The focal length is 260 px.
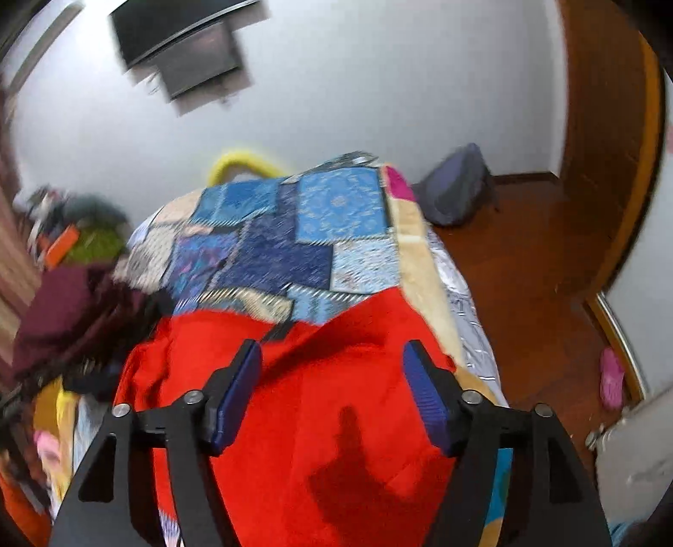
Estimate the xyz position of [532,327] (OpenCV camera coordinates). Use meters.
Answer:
(0.758, 0.202, 0.797)

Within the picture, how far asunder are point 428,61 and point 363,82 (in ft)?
1.225

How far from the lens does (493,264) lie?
1.050 m

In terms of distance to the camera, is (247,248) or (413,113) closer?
(247,248)

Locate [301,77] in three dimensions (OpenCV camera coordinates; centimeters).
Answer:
(-16.0, -93.5, 99.5)

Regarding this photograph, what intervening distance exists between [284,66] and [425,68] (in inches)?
27.53

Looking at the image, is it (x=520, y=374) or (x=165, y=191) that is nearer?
(x=520, y=374)

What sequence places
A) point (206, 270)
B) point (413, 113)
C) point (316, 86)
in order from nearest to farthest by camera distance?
1. point (206, 270)
2. point (316, 86)
3. point (413, 113)

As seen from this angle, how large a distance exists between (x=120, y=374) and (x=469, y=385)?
52.0cm

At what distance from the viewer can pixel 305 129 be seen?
1197mm

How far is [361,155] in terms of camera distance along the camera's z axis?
2.188ft

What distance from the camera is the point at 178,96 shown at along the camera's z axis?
89.4 centimetres

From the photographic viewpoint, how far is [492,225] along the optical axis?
4.031 feet

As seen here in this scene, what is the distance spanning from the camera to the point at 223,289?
411mm

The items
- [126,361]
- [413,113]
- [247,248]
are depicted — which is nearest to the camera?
[126,361]

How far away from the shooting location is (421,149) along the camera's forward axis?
1323mm

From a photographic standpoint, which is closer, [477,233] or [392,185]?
[392,185]

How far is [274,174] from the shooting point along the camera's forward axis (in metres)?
1.339

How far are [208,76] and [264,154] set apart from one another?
1.748 ft

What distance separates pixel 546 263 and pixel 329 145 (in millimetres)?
1253

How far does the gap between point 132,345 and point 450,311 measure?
58.3cm

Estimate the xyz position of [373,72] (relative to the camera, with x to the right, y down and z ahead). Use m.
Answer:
(0.186, -0.977, 1.003)

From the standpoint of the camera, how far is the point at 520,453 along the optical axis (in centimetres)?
5.3
